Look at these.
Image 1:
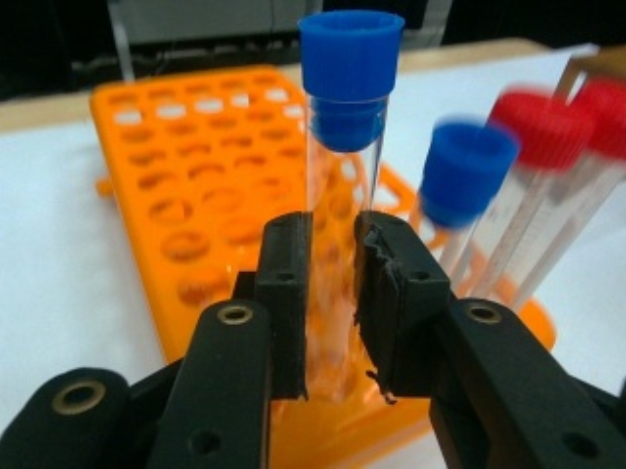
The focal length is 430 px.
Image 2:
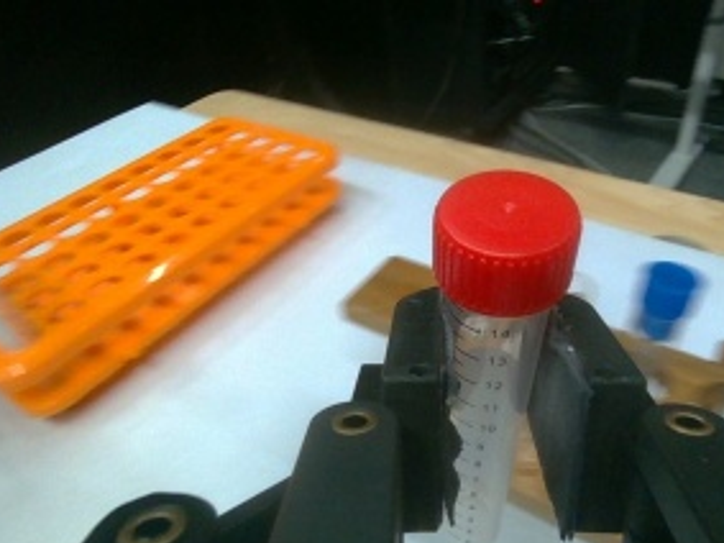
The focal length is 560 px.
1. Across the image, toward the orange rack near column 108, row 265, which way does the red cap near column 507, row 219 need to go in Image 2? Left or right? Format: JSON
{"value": "left"}
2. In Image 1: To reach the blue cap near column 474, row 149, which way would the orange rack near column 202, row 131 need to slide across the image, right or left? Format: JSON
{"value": "right"}
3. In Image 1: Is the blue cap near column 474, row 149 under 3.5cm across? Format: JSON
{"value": true}
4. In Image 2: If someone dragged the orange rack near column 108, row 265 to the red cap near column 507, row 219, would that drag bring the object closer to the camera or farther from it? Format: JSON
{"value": "closer"}
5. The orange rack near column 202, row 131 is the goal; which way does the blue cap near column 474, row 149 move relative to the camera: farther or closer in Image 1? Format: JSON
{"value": "farther"}
